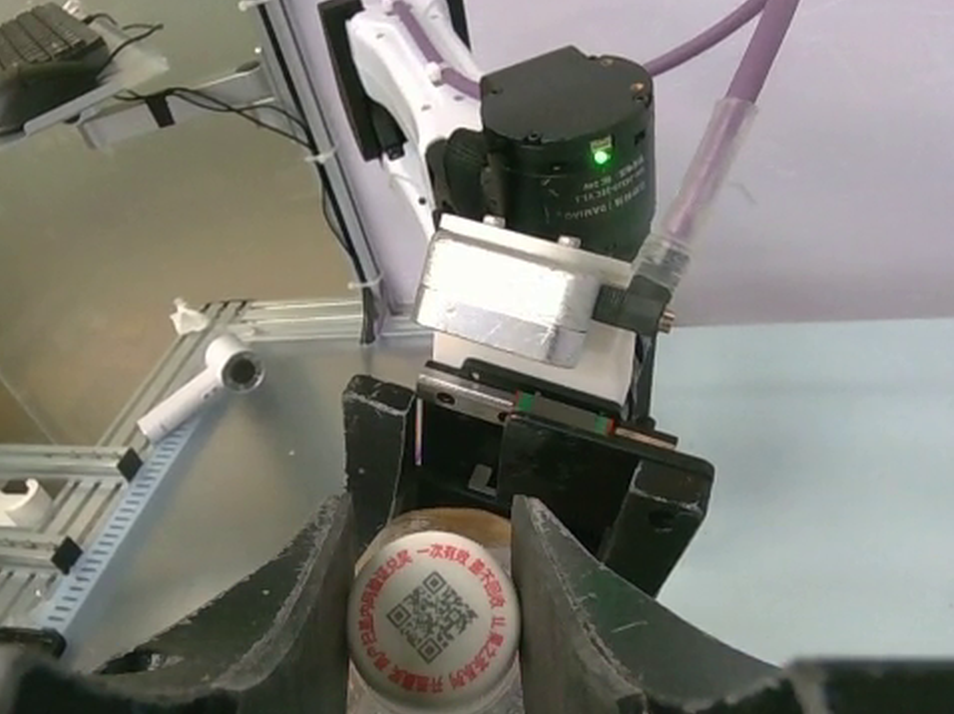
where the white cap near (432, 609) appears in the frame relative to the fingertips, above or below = below
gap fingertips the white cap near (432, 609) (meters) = 0.034
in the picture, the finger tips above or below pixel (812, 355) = below
